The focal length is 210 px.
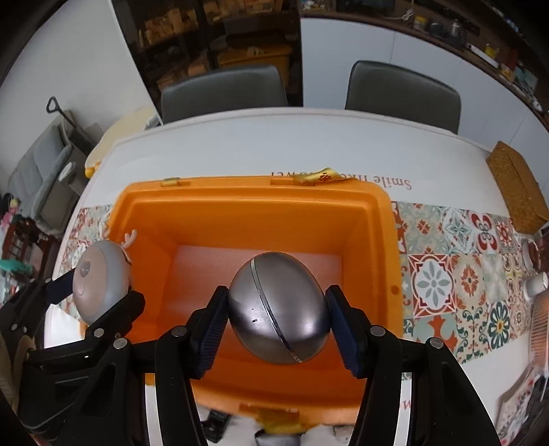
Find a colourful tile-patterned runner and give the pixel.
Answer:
(456, 274)

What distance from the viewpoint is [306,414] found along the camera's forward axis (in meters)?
0.101

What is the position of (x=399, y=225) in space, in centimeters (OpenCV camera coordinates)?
(20.5, -1.9, 31.5)

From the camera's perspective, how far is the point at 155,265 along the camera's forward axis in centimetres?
26.5

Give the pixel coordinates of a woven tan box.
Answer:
[518,188]

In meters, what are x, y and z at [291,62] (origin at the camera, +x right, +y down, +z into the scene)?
(0.070, -0.908, 0.825)

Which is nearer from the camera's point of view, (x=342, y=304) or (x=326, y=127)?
(x=342, y=304)

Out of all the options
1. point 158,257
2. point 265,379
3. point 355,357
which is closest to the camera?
point 355,357

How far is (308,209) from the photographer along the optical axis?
19.9 cm

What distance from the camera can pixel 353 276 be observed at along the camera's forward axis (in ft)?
0.721

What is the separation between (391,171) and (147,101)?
1.674m

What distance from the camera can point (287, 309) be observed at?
95mm

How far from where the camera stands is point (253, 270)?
0.107 meters

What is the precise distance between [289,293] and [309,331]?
21mm

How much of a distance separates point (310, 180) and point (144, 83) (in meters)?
1.262

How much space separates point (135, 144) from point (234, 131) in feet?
1.155

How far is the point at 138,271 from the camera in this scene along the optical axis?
22.7 cm

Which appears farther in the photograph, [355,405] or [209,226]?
[209,226]

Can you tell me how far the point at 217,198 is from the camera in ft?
0.657
